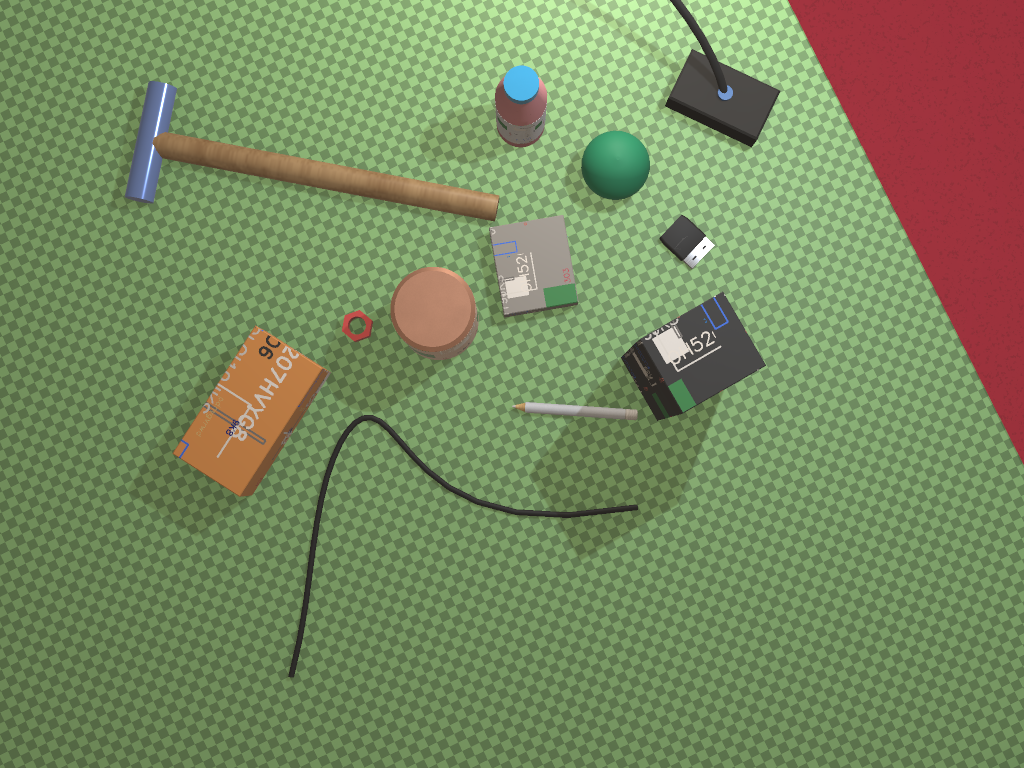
What is the distance between the camera and the box at column 692, row 358? Reply in plain English.
Answer:
The depth is 1.15 m.
The box at column 692, row 358 from the pen at column 578, row 410, distance? Reply in plain English.
Answer:
0.21 m
What is the distance between the ball at column 615, row 165 and the can at column 435, row 313, measured point to point? Reply in plain English.
Answer:
It's about 0.22 m.
What's the z-distance of the can at column 435, row 313 from the camera? Reply in plain English.
Answer:
I'd say 1.25 m.
So how far is the surface at column 191, row 591 from the surface at column 228, row 97? Reply in plain English.
Answer:
~0.47 m
Give the 3D distance separating the surface at column 527, row 310 and the surface at column 988, row 561. Reply in plain English.
Answer:
Best guess: 0.49 m.
